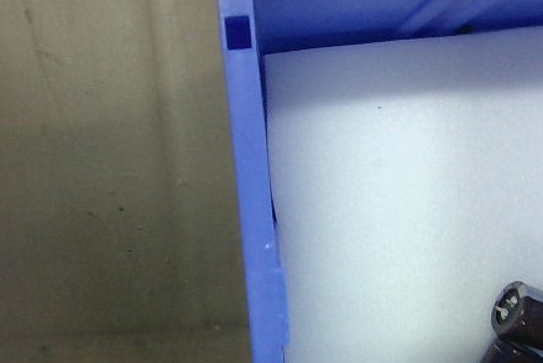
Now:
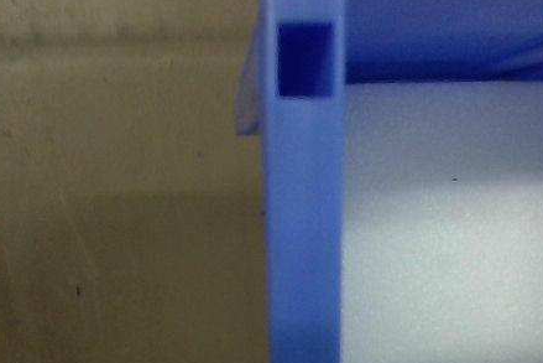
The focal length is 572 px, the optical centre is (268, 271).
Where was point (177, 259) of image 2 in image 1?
out of view
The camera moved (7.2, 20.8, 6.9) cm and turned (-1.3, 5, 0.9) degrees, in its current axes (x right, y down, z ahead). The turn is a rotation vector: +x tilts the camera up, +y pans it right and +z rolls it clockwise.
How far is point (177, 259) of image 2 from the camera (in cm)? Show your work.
Same point in image 1: out of view, so can't triangulate
Depth: about 31.2 cm
